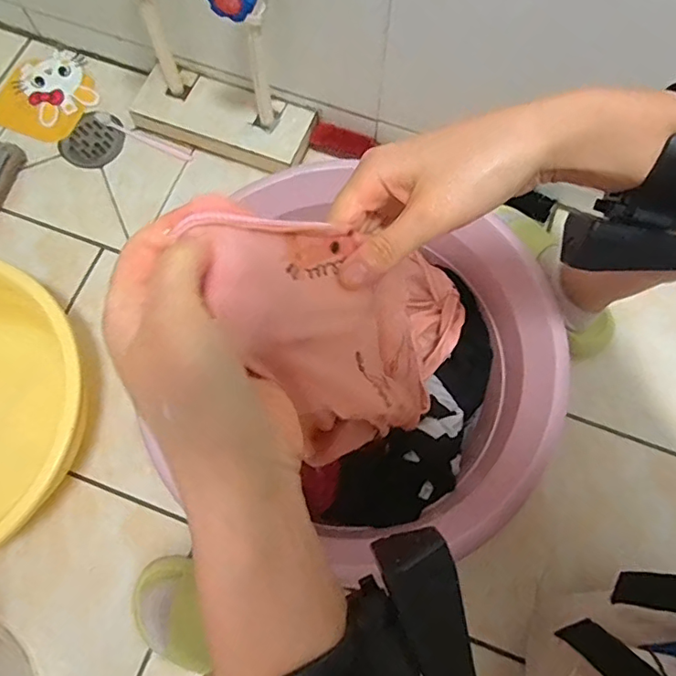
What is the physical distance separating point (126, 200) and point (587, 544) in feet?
2.679

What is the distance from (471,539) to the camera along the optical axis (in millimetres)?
496

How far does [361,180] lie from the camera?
0.271m

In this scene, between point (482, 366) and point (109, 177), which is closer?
point (482, 366)

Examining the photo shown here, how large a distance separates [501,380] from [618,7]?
402 millimetres

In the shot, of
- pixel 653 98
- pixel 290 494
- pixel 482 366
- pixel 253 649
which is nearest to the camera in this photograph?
pixel 253 649

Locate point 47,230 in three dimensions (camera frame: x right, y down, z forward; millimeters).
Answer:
(-445, -164, 816)

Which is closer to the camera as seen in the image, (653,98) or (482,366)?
(653,98)

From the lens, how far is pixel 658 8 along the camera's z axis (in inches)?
19.91

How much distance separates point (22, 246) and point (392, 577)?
2.678 ft

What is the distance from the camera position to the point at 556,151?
9.92 inches

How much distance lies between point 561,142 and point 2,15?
1.063 meters

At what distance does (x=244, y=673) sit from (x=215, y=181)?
0.777m

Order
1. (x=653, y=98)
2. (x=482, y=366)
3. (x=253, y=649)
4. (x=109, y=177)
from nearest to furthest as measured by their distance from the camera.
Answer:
(x=253, y=649) < (x=653, y=98) < (x=482, y=366) < (x=109, y=177)

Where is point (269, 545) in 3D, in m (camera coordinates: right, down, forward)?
(-0.023, 0.070, 0.179)

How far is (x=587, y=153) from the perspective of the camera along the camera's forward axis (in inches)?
9.98

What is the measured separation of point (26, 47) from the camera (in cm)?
94.3

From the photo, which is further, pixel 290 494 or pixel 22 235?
pixel 22 235

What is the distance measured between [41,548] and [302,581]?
2.095ft

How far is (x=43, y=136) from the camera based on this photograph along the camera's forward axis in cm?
86.9

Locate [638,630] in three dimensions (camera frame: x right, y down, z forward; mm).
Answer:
(257, 250, 457)

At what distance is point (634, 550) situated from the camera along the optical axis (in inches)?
26.55

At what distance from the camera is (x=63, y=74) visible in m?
0.912
